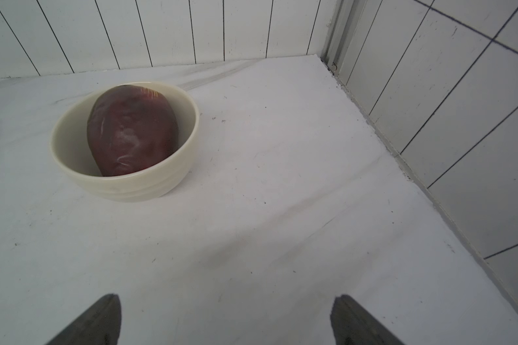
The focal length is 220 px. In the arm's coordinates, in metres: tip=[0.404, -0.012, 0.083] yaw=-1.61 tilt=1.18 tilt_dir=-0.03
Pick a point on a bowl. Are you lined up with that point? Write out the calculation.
Bowl: at (142, 185)
Where the gripper would land if it went straight down: (229, 334)
Error right in the picture ≈ -0.061 m
Error up in the picture ≈ 0.075 m
Picture right, in the arm's axes = (cos(yaw), sin(yaw)) = (cos(-1.61), sin(-1.61)) = (-0.039, -0.999)
Picture up, in the arm's axes = (-sin(yaw), cos(yaw)) = (0.999, -0.039)
Move = error right × picture right + error up × picture up = -0.061 × (-0.039, -0.999) + 0.075 × (0.999, -0.039) = (0.077, 0.058) m
Target = tip + move = (0.404, -0.012) + (0.077, 0.058) = (0.481, 0.046) m
Length of the move = √(0.077² + 0.058²) = 0.096 m
Lined up (within 0.02 m)? 0.096 ≥ 0.02, so no
